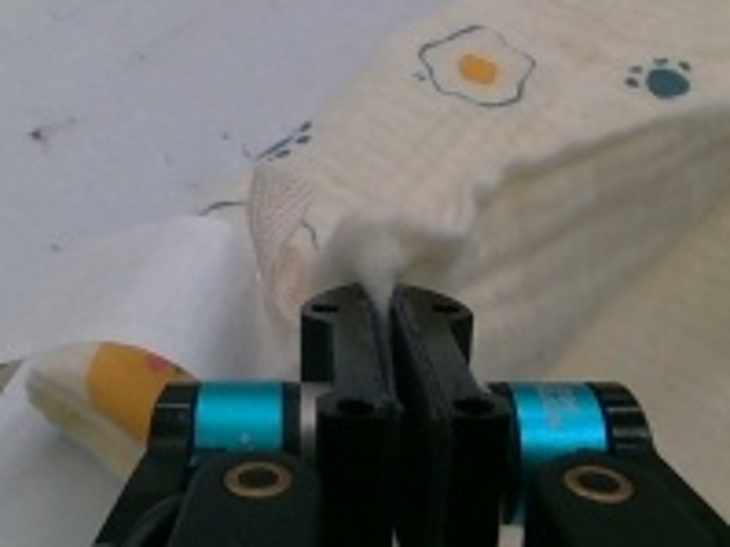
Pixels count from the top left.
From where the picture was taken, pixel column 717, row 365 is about 172 millimetres away.
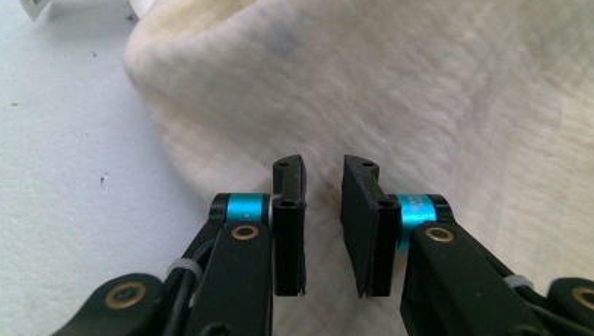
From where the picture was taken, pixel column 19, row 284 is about 103 millimetres away.
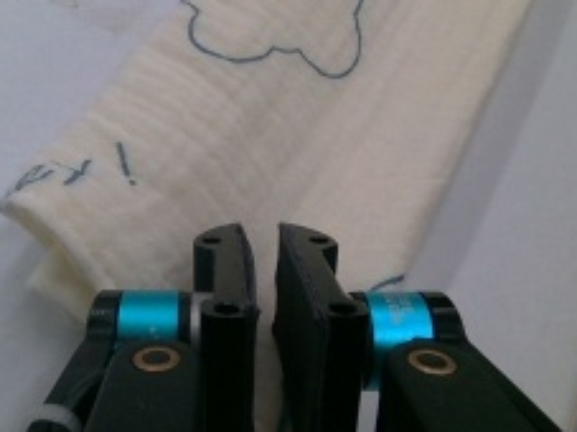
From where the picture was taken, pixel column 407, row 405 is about 65 millimetres away.
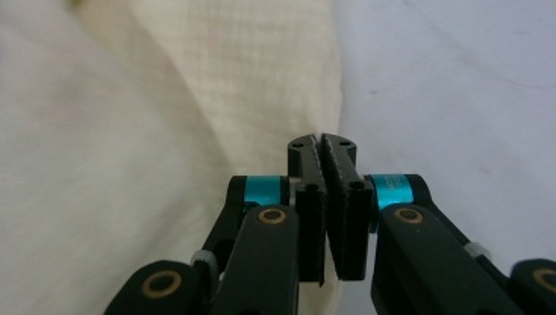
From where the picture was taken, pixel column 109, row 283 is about 119 millimetres away.
